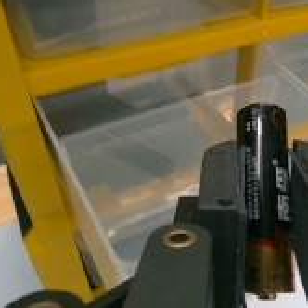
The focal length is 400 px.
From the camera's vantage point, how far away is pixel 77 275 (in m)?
0.26

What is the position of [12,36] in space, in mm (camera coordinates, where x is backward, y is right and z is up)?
(-169, -55, 46)

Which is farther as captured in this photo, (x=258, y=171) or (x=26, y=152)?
(x=26, y=152)

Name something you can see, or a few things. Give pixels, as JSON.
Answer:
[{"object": "open drawer", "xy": [201, 160]}]

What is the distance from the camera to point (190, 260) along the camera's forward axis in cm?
6.6

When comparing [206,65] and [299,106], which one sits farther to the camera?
[206,65]

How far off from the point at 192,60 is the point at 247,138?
3.97 inches

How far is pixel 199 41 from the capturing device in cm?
19.6

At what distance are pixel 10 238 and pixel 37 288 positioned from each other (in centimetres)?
5.8

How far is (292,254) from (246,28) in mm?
144

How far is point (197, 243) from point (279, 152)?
4.5 cm

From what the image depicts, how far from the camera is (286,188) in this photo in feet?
0.31

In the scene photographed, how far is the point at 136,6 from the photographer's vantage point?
18.1 cm

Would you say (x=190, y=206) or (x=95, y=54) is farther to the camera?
(x=95, y=54)

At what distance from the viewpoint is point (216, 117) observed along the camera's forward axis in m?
0.21

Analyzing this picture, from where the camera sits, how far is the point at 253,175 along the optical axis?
98mm

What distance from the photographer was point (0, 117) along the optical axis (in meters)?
0.17

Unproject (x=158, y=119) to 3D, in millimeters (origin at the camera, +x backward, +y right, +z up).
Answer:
(-191, 3, 16)
